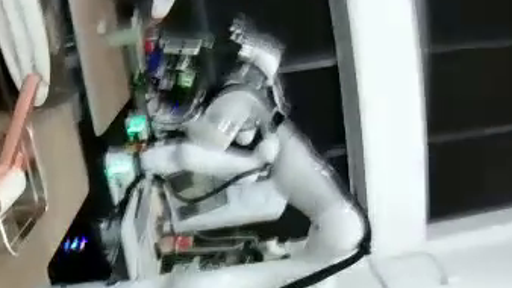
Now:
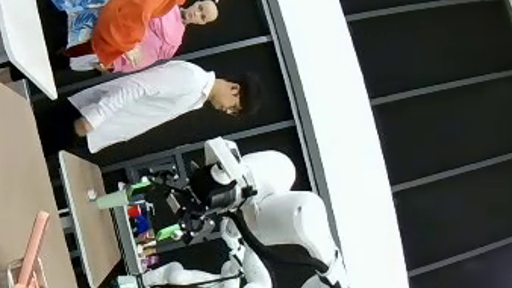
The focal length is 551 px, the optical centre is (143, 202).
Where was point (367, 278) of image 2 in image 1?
[383, 137]
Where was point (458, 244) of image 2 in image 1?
[479, 118]
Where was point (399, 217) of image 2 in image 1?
[422, 81]
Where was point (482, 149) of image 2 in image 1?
out of view
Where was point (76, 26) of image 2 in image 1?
out of view
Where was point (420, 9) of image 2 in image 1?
out of view
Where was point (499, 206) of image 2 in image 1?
out of view
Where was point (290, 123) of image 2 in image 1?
out of view
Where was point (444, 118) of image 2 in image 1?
out of view
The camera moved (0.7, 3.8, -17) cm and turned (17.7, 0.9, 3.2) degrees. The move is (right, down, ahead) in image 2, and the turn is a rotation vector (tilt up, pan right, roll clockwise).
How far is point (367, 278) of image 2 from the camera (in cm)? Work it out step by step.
Match in image 1: (383, 137)
Lens distortion: too large to triangulate
Estimated depth ≈ 456.0 cm
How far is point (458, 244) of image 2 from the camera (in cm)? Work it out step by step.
Match in image 1: (479, 118)
Lens distortion: too large to triangulate
Estimated depth ≈ 452.3 cm
